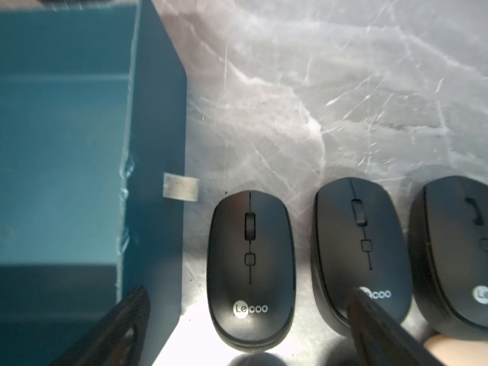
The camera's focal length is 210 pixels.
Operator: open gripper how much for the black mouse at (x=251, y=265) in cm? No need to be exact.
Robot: About 6cm.
